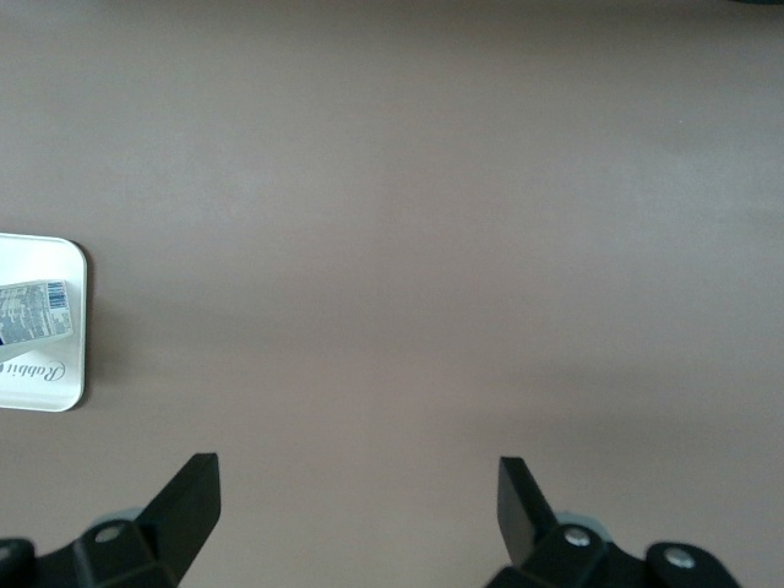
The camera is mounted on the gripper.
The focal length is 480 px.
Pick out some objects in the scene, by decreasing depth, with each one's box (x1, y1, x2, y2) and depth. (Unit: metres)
- white rectangular tray: [0, 233, 87, 412]; 0.595 m
- white labeled packet: [0, 279, 74, 363]; 0.537 m

